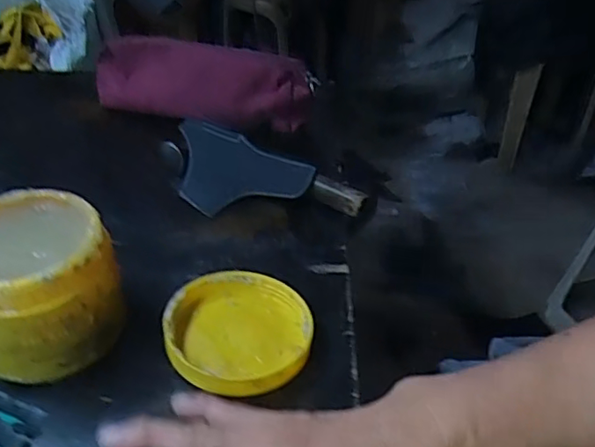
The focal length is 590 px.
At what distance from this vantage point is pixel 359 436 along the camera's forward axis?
0.285 meters

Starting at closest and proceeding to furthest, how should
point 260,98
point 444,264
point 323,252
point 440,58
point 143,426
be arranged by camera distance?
point 143,426
point 323,252
point 260,98
point 444,264
point 440,58

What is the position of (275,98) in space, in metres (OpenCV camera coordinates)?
(-0.023, -0.127, 0.603)

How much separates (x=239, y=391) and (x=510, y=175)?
1.655 metres

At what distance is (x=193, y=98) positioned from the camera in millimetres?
604

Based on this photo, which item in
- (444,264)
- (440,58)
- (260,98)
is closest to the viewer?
(260,98)

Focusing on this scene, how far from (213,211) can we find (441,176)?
1.319m

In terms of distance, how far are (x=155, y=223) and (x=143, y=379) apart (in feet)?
0.536

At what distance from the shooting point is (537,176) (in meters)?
1.835

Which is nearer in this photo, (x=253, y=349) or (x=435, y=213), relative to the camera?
(x=253, y=349)

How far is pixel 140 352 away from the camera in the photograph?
388mm

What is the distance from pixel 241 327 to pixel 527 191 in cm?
158.6

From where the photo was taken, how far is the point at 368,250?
1.499 metres

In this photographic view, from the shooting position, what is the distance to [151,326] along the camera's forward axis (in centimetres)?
39.8

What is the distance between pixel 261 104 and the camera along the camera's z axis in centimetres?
60.1

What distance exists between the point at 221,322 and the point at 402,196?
55.87 inches

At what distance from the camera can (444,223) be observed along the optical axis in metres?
1.603

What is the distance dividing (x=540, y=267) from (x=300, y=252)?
3.974 feet

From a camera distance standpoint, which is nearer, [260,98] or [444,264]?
[260,98]

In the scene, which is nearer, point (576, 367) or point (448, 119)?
point (576, 367)

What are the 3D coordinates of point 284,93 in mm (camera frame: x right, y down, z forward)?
(-13, -132, 603)

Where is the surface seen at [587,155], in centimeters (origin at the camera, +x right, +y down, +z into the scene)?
(87.8, -20.7, 179.7)

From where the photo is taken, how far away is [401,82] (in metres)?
1.944
